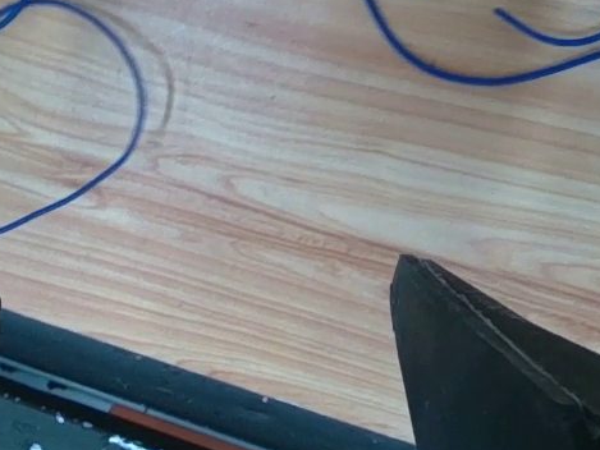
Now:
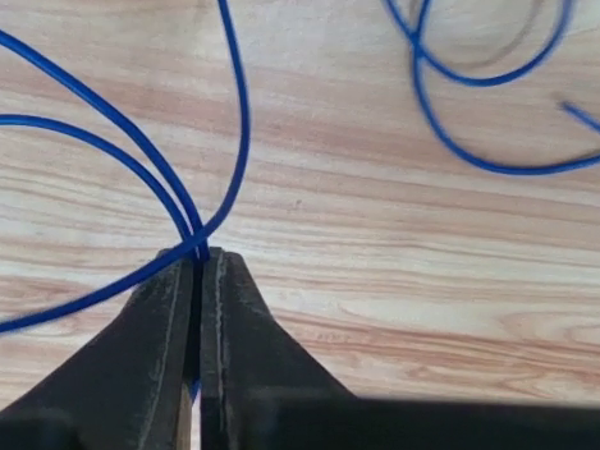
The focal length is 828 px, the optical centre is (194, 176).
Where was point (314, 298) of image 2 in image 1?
[293, 196]
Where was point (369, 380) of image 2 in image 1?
[348, 293]
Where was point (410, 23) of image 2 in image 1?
out of view
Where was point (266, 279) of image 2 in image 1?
[250, 172]
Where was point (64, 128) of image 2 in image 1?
[90, 18]
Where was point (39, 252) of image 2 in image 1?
[72, 126]
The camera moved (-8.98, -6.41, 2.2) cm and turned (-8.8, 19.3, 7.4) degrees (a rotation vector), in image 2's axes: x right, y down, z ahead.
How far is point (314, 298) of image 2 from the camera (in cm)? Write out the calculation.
Same point in image 1: (293, 196)
Lens distortion: small
With the camera's turn undone = (293, 196) rotated by (8.8, -19.3, -7.4) degrees = (4, 72)
Shift in x = 4 - 314 = -310 px
Pixels from centre = 4 - 194 = -190 px
Depth = (focal length * move right - pixels from centre * move ahead) / shift = (828 * (-8.98) - (-190) * 2.2) / (-310) = (-7435.44 - (-418)) / (-310) = -7017.44 / (-310) = 22.6 cm
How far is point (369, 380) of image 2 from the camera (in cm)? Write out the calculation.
Same point in image 1: (348, 293)
Lens distortion: small
With the camera's turn undone = (348, 293) rotated by (8.8, -19.3, -7.4) degrees = (72, 161)
Shift in x = 72 - 369 = -297 px
Pixels from centre = 72 - 194 = -122 px
Depth = (focal length * move right - pixels from centre * move ahead) / shift = (828 * (-8.98) - (-122) * 2.2) / (-297) = (-7435.44 - (-268.4)) / (-297) = -7167.04 / (-297) = 24.1 cm
